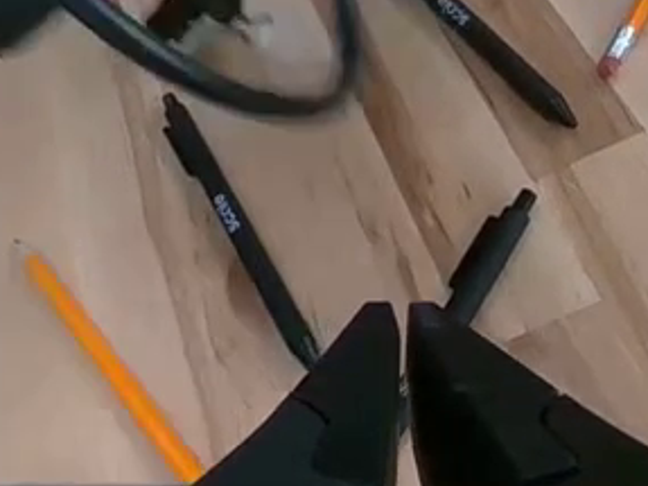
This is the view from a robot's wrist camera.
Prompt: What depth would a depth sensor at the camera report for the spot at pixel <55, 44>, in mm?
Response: Approximately 359 mm

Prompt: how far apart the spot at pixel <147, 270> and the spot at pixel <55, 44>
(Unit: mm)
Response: Approximately 146 mm

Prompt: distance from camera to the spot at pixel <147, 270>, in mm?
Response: Approximately 285 mm

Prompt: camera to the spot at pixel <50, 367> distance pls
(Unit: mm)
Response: Approximately 278 mm

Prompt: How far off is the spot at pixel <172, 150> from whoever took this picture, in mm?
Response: Approximately 308 mm

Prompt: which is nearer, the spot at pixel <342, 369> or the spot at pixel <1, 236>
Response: The spot at pixel <342, 369>

